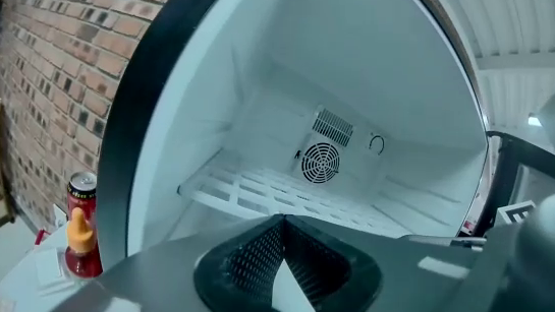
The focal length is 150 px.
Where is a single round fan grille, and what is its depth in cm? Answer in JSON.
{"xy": [319, 161], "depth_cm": 27.8}
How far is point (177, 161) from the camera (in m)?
0.071
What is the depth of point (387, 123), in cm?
28.1
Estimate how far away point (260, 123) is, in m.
0.254
